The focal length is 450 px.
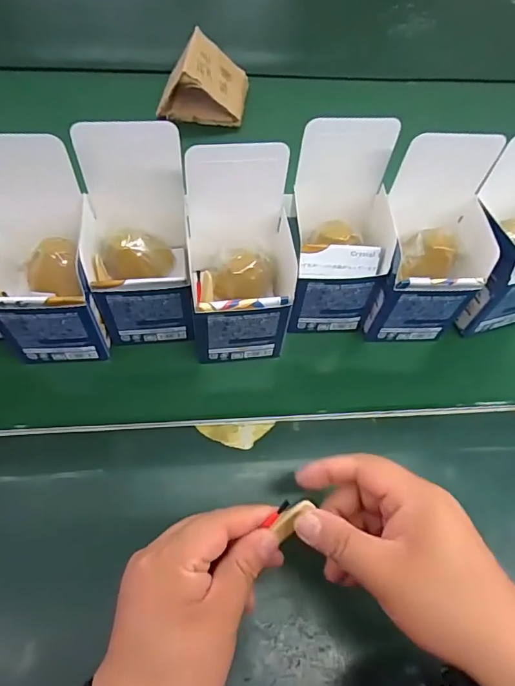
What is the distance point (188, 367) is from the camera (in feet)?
1.474

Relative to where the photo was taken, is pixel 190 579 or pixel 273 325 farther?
pixel 273 325

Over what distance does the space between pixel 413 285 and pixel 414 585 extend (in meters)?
0.234

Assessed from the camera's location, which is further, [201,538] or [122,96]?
[122,96]

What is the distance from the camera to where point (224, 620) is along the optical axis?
0.253m

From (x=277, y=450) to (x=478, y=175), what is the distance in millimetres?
300

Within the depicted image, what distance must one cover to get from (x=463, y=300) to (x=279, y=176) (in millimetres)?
202

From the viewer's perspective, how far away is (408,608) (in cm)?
23.7

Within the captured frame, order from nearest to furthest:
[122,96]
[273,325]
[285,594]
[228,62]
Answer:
1. [285,594]
2. [273,325]
3. [228,62]
4. [122,96]

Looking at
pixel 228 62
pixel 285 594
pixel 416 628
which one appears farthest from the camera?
pixel 228 62

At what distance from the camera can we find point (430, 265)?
1.366 feet

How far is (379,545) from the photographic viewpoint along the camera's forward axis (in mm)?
253

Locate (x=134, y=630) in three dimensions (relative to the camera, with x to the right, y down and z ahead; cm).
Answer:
(-6.6, 15.4, 24.0)

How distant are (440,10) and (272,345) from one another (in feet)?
2.568

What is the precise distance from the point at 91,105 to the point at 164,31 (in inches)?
8.52

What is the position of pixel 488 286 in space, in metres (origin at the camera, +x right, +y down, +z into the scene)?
(0.216, -0.053, 0.419)

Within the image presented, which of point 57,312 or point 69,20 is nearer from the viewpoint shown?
point 57,312

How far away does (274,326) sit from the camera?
0.399 meters

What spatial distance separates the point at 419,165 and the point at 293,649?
15.45 inches

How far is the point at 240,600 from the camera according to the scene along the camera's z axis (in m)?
0.260

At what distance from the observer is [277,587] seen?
34.4 centimetres

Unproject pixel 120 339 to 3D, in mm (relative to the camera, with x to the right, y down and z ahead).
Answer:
(-133, -3, 434)

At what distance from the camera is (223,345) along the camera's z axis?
413mm
